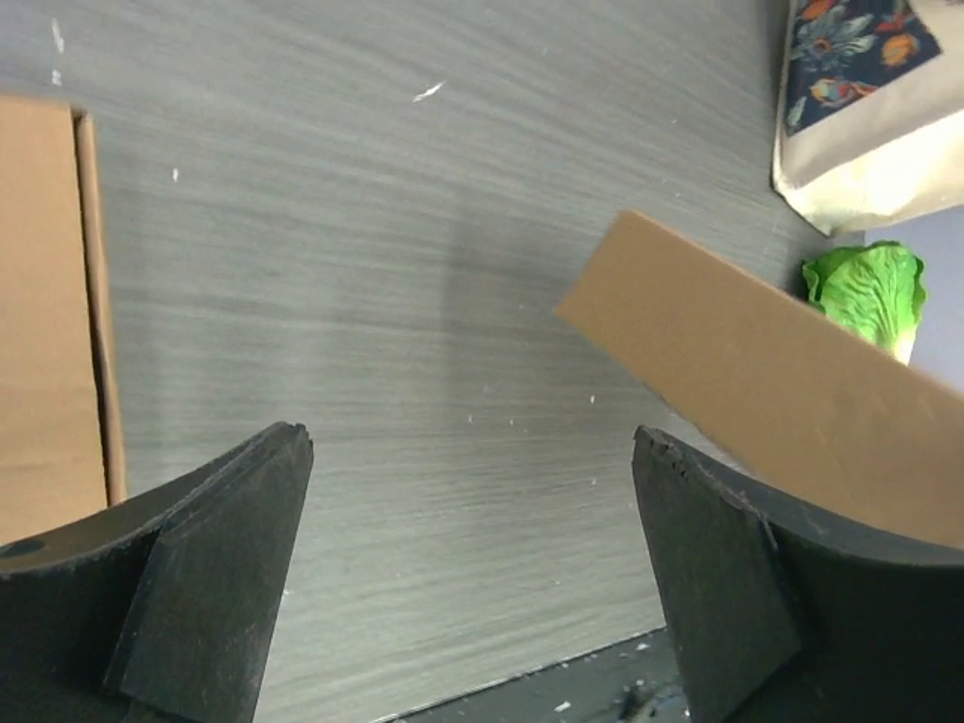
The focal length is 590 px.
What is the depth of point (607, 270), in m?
0.29
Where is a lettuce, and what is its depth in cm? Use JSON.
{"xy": [868, 289], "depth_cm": 59.5}
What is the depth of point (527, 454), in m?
0.41
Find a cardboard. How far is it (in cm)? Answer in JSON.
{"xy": [841, 428], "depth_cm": 21.3}
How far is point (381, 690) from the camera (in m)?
0.34
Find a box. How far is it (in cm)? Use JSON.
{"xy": [62, 440], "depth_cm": 19.5}
